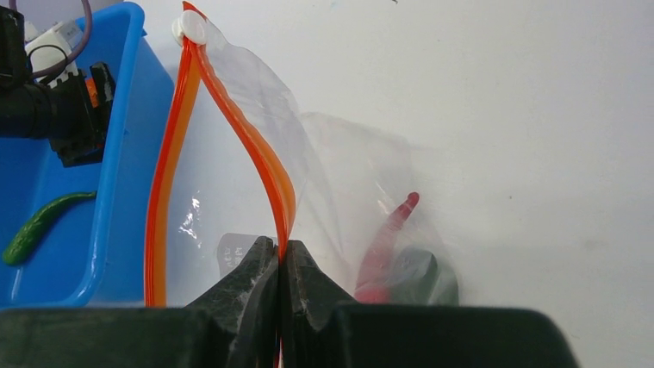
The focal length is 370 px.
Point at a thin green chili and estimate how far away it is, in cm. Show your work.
Position in the image: (40, 226)
Endpoints: (4, 262), (78, 192)
Span in the image = √((78 - 4)² + (262 - 192)²) = 102 px
Real span ≈ 14.0 cm
Depth = focal length · real span / span in the image = 370 · 14.0 / 102 = 50.8 cm
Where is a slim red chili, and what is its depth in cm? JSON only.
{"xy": [384, 243], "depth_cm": 36.1}
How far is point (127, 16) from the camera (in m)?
0.47
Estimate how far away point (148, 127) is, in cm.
46.4
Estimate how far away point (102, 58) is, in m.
0.54
